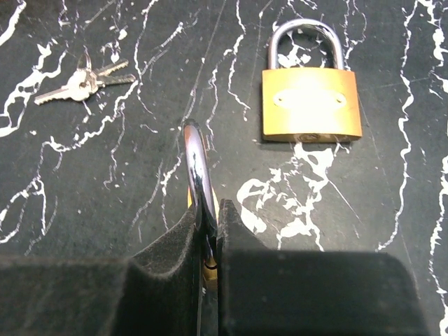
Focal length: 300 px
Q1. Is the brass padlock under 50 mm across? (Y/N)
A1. N

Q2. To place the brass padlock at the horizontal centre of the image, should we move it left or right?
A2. left

